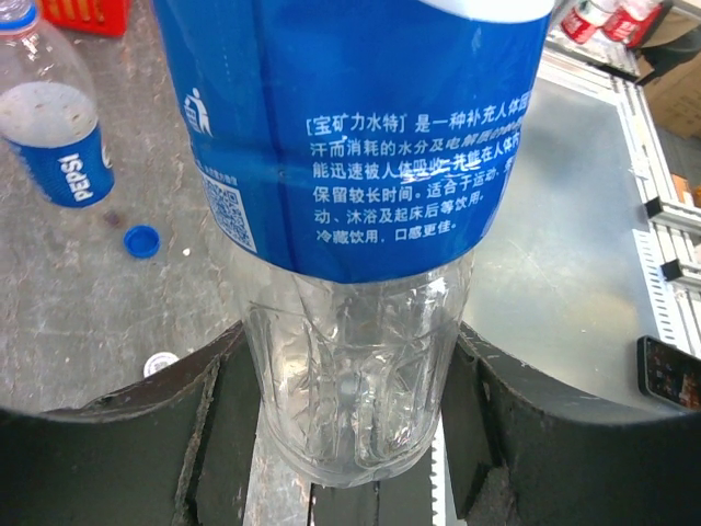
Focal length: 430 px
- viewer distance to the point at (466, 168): 7.0 cm.
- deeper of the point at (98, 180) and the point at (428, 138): The point at (98, 180).
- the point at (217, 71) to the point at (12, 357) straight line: 39.6 cm.
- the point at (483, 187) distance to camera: 7.5 cm.
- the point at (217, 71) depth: 5.9 cm.
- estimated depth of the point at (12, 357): 34.2 cm.
